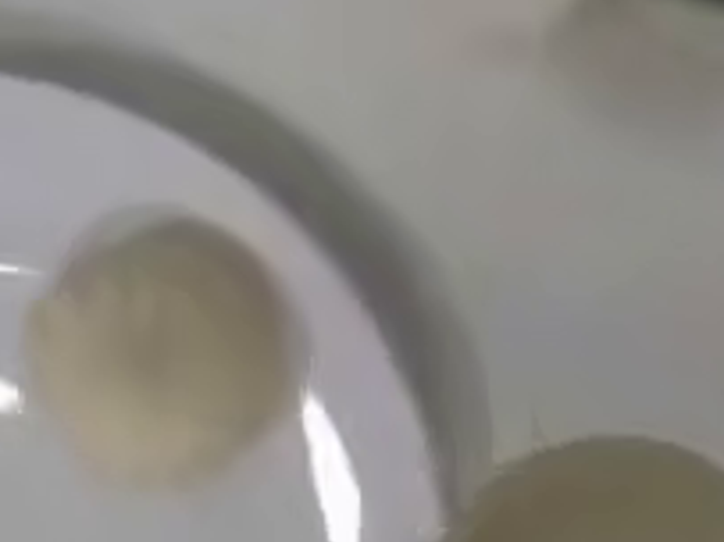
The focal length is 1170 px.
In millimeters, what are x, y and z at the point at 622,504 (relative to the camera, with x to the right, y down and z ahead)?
(51, 45, 220)

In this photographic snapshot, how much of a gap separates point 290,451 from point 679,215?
0.569 ft

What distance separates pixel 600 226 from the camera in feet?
1.46

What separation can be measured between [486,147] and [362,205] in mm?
51

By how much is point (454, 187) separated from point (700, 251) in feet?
0.33

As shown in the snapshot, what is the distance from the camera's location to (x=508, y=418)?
44.6 centimetres

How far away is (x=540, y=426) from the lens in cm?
44.6

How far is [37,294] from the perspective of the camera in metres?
0.43

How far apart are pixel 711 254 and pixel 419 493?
0.483 feet

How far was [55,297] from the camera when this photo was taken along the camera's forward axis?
1.424 ft

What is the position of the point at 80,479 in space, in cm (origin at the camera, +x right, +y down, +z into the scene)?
(-10.1, 7.7, 44.0)

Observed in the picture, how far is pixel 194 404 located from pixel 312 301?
0.06 m

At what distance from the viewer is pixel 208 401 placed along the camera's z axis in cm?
43.6

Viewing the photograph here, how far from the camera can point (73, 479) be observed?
440 millimetres

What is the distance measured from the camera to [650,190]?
0.45 meters

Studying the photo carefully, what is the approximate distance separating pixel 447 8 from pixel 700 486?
26.0cm

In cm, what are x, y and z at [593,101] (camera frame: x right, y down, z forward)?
(8.9, -6.4, 44.3)

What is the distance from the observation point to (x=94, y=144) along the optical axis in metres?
0.43
